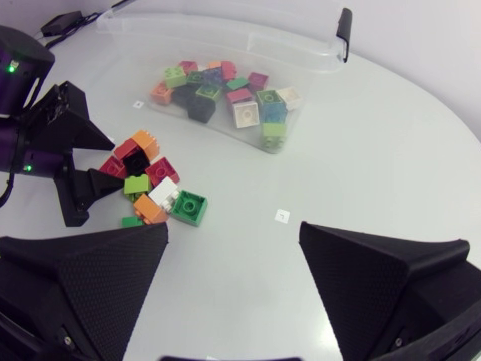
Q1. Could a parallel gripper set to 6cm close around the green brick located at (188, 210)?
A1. yes

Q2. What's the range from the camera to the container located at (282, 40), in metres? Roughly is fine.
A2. 0.15m

